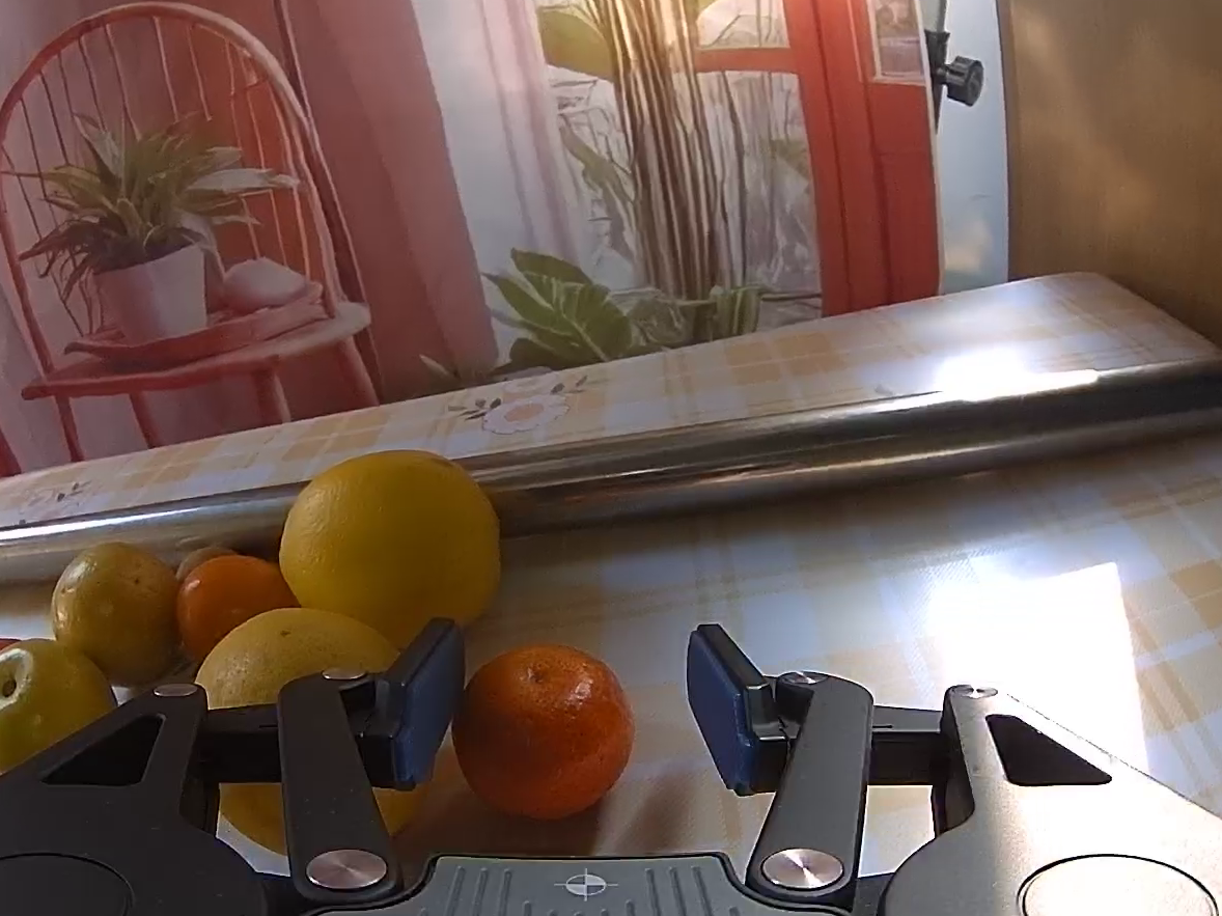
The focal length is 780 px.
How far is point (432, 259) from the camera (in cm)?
64.2
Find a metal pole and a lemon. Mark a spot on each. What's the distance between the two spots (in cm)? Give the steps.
Metal pole: pixel (736, 463), depth ~ 22.9 cm
Lemon: pixel (390, 538), depth ~ 19.1 cm
Gap across the image ~ 9.6 cm
Depth gap = 22.9 - 19.1 = 3.8 cm
Straight-line distance = sqrt(gap across the image**2 + depth gap**2) = sqrt(9.6**2 + 3.8**2) = 10.3 cm
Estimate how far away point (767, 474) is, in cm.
22.8
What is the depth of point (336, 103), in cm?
57.0
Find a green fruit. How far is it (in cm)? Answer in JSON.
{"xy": [38, 693], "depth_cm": 16.4}
